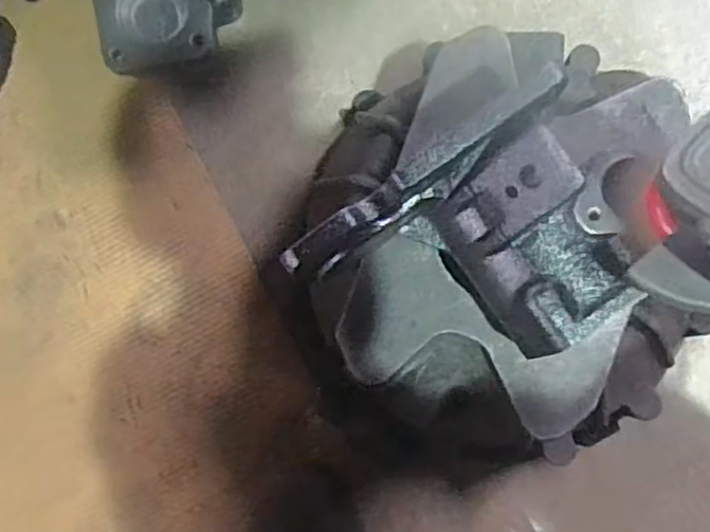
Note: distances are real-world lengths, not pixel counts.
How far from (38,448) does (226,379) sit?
0.201 meters

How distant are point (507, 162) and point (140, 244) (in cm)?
43.5

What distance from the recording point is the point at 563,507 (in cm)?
62.1

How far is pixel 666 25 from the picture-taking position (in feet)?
2.191

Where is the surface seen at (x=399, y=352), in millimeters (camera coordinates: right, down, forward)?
(30, 60, 472)

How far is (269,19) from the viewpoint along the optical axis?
27.49 inches

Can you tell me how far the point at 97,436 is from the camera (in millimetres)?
658

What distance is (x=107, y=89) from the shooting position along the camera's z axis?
70.7 cm

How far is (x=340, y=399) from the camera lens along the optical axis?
63.9cm

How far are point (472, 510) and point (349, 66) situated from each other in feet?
1.442

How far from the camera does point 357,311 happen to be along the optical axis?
476 millimetres

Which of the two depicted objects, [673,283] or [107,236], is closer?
[673,283]

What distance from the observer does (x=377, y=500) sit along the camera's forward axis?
62.4cm

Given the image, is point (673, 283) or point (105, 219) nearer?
point (673, 283)

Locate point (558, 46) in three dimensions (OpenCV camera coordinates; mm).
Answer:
(149, -161, 519)

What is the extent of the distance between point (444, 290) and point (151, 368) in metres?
0.333

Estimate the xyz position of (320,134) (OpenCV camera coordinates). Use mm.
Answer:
(-35, -128, 681)

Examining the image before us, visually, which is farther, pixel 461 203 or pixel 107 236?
pixel 107 236

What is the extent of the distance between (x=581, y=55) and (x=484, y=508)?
0.401m

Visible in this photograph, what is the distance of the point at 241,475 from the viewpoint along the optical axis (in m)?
0.646

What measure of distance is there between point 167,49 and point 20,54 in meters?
0.225

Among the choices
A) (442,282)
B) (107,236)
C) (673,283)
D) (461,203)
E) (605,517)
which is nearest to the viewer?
(673,283)

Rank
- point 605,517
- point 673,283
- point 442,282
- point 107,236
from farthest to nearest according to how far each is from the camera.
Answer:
point 107,236 > point 605,517 > point 442,282 > point 673,283
